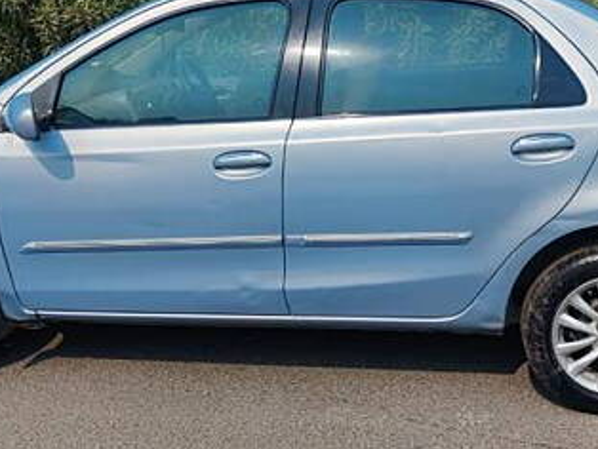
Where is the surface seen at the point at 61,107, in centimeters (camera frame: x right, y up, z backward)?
(-92, 46, -386)

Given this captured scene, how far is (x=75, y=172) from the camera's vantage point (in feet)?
12.5

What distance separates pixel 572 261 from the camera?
3.61 metres

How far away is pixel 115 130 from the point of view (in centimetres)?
380

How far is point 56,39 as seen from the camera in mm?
7447

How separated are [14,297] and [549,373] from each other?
2122 millimetres

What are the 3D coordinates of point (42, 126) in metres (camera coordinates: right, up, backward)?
(-0.98, 0.38, -3.81)

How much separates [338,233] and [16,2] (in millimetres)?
4634

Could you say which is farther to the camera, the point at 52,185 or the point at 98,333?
the point at 98,333

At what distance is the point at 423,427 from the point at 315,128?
1173mm

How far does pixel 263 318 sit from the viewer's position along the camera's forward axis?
3.90 m

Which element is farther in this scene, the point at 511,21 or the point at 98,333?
the point at 98,333

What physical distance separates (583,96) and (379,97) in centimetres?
74

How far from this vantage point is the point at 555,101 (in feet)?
11.6

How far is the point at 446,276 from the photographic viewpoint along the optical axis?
369 centimetres

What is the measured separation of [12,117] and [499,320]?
201 centimetres

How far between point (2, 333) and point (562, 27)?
2.60 metres

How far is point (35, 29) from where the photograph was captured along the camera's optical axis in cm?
756

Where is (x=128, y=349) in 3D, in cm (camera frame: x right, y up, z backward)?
(-76, -55, -448)

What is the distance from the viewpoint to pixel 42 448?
11.9ft
